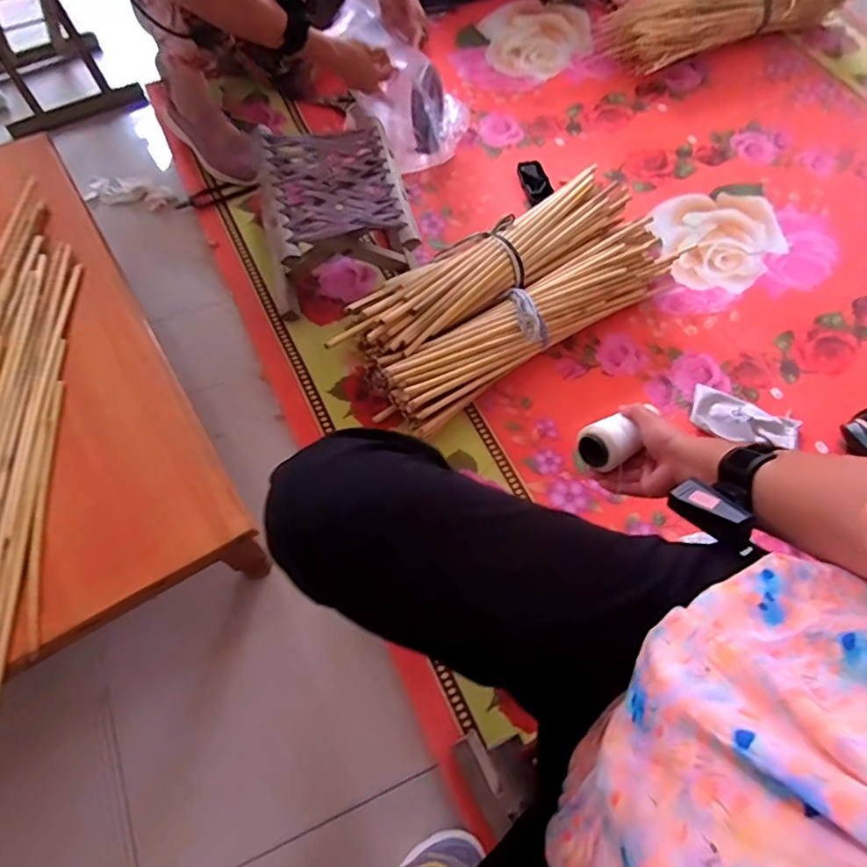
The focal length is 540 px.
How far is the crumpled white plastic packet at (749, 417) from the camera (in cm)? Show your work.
Edges: (692, 404), (799, 444)
Actual size ≈ 19.2 cm
Size in the image = √((799 - 692)² + (444 - 404)²) = 114 px
Distance = focal length · actual size / size in the image = 540 · 19.2 / 114 = 90.9 cm
